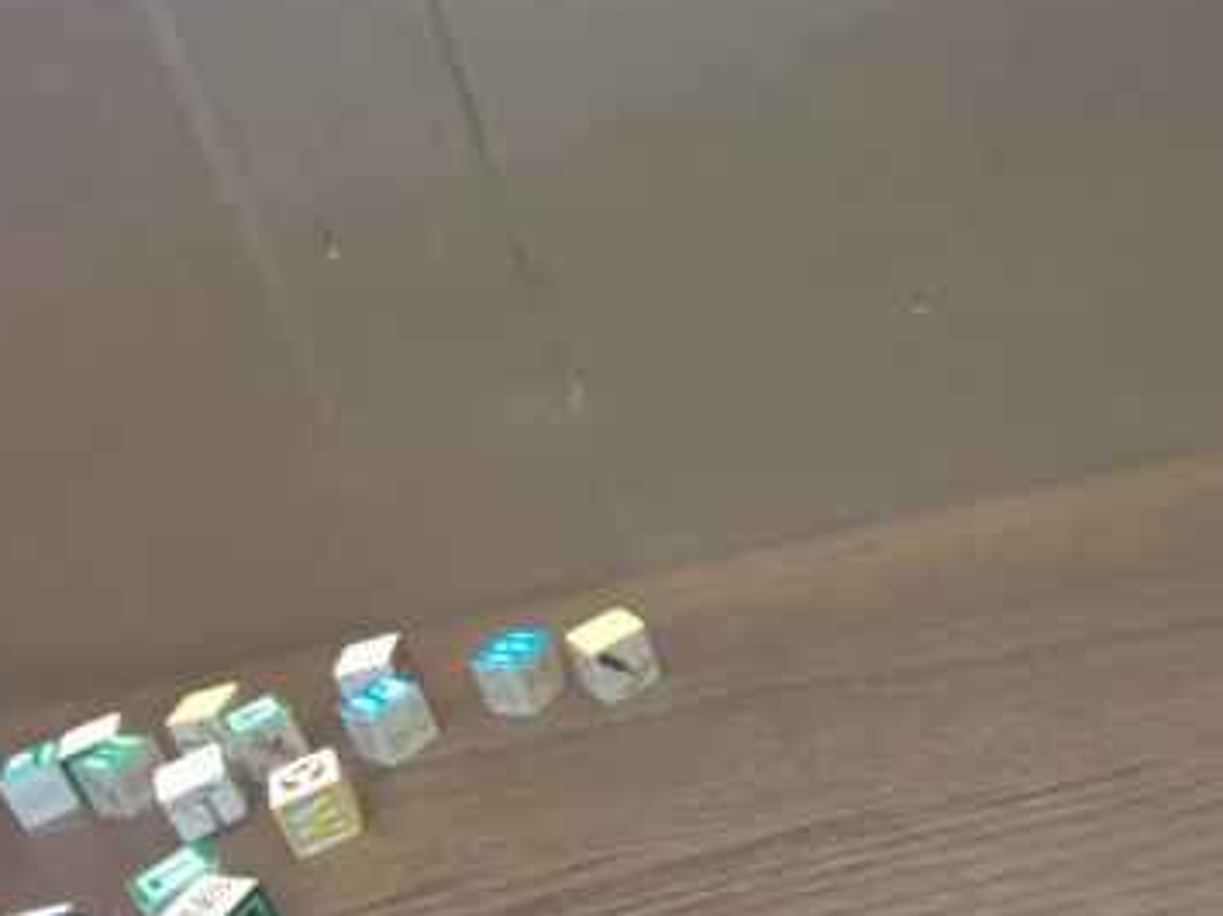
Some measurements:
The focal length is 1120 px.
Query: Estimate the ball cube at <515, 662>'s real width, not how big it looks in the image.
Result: The real-world width of the ball cube at <515, 662> is close to 3.9 centimeters.
